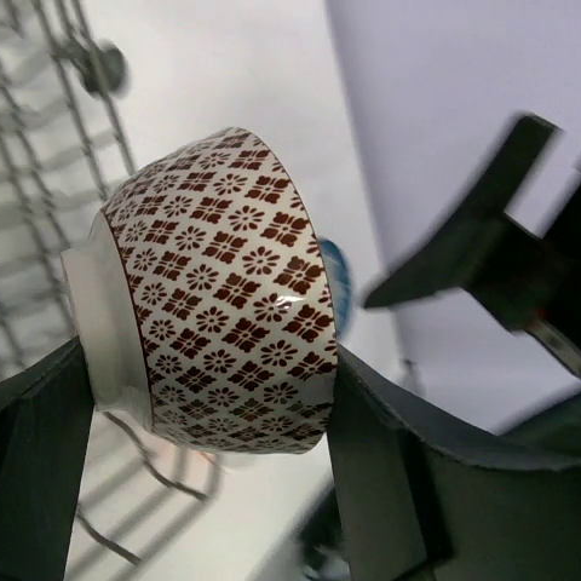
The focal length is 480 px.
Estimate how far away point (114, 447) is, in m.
0.07
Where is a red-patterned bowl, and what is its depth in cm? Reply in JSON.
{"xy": [201, 297], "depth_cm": 11.5}
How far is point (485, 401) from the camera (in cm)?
77.0
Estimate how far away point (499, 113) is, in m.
0.60
